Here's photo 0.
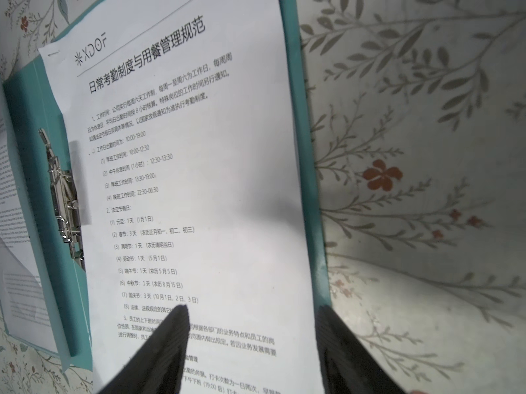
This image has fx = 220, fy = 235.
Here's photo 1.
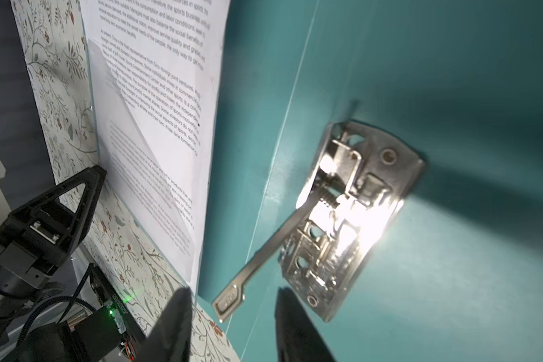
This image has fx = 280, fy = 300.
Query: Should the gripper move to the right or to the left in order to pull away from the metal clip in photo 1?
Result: Left.
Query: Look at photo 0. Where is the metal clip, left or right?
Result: Left.
